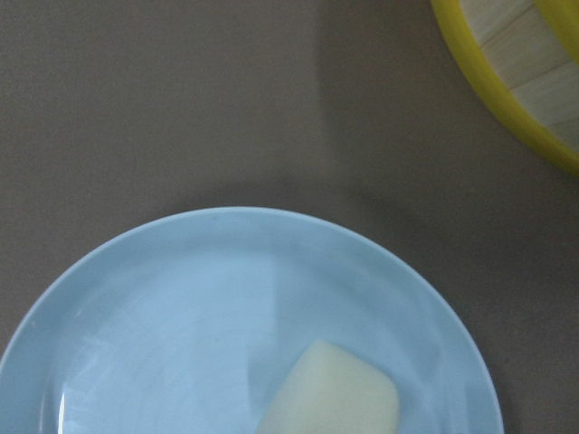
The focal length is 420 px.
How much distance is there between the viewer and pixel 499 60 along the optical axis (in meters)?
0.137

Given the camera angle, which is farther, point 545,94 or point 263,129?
point 263,129

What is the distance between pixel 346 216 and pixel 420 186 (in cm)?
3.0

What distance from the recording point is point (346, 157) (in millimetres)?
161

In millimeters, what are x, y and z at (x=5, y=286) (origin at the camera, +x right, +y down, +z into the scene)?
(-111, 26, 164)

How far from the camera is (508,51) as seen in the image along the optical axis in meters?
0.130

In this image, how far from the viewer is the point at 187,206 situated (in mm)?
162

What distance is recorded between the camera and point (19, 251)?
0.537 ft

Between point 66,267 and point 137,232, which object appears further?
point 66,267

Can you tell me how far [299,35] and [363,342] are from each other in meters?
0.119

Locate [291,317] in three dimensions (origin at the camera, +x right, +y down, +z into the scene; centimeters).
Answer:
(0.1, 3.8, 16.1)

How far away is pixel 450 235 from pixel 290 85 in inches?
3.31

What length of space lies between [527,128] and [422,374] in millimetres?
97

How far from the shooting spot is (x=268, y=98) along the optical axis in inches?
6.31

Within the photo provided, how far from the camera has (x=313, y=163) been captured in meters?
0.161

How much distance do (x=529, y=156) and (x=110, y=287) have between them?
6.50 inches

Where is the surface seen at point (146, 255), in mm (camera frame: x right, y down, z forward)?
(-52, 13, 152)

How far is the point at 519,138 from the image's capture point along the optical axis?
0.519ft

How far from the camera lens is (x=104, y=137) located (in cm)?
16.1

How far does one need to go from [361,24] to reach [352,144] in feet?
0.147

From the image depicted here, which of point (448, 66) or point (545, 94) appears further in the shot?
point (448, 66)
